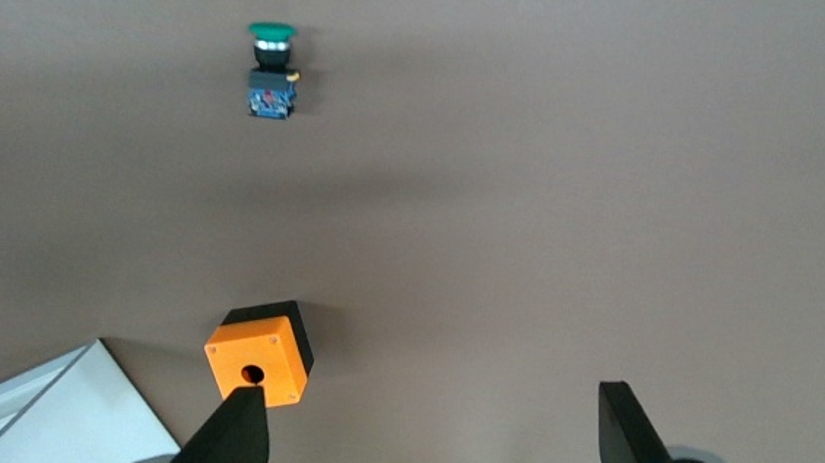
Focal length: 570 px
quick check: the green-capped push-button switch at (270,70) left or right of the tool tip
left
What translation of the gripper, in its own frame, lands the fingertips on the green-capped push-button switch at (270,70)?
left by 158 millimetres, up by 122 millimetres, forward by 339 millimetres
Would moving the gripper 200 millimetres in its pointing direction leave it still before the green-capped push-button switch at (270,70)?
yes
